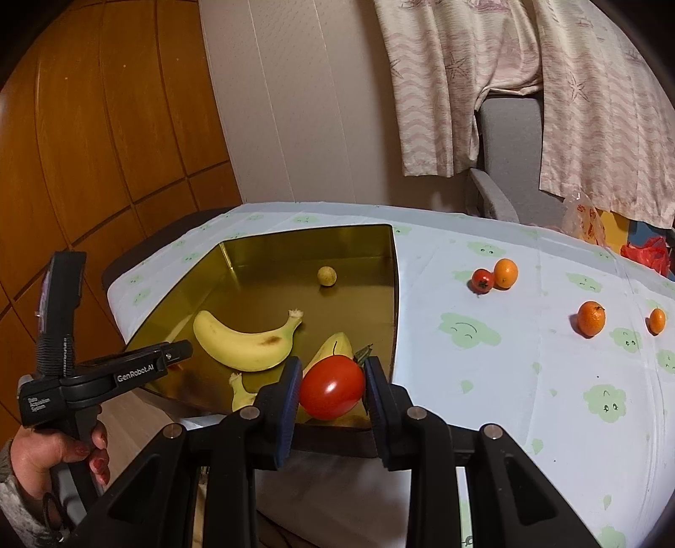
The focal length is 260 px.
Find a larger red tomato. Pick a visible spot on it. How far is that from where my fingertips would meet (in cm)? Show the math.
Where the fingertips would meet: at (333, 365), depth ≈ 12.9 cm
Larger red tomato: at (333, 385), depth ≈ 10.4 cm
Ahead = object depth - fingertip depth = 10.4 - 12.9 = -2.5 cm
Right of the fingertips ≈ 0.0 cm
Down from the fingertips ≈ 0.2 cm
Straight-line distance = √(ahead² + right² + down²) = √((-2.5)² + 0.0² + 0.2²) = 2.5 cm
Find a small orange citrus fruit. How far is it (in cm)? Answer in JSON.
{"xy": [505, 272], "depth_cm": 26.6}
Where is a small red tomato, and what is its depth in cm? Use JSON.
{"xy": [481, 280], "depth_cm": 27.0}
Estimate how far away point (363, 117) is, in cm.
106.9
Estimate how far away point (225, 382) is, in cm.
23.0
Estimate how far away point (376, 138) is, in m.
1.115
